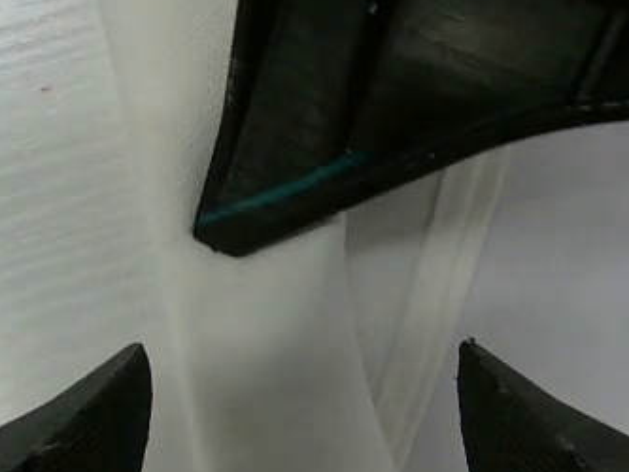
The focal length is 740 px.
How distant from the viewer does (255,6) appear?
136 millimetres

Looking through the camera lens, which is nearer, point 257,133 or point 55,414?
point 55,414

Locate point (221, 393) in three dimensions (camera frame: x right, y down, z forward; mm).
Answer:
(-23, 39, 181)

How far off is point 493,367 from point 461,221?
78mm

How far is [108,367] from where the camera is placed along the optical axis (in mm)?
131

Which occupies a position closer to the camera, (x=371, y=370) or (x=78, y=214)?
(x=78, y=214)

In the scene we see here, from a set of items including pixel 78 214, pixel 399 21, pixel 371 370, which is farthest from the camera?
pixel 371 370

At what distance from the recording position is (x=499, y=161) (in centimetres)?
20.3

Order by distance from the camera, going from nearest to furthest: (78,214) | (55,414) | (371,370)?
1. (55,414)
2. (78,214)
3. (371,370)

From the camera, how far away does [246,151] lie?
152mm

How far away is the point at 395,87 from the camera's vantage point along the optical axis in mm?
137

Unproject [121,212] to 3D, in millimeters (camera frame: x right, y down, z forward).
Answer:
(-46, -6, 176)

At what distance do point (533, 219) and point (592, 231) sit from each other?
1.9 cm

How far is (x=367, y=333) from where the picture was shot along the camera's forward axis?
194 mm

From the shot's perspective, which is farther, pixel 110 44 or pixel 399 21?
pixel 110 44

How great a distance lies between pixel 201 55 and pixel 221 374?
0.08m

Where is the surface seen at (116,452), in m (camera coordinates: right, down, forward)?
(-0.033, 0.036, 0.121)

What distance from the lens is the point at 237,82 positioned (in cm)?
14.6

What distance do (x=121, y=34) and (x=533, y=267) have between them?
0.12m

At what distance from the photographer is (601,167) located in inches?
8.34

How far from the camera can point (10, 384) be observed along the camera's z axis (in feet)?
0.56

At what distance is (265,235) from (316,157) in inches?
0.89

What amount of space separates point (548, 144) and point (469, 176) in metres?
0.03
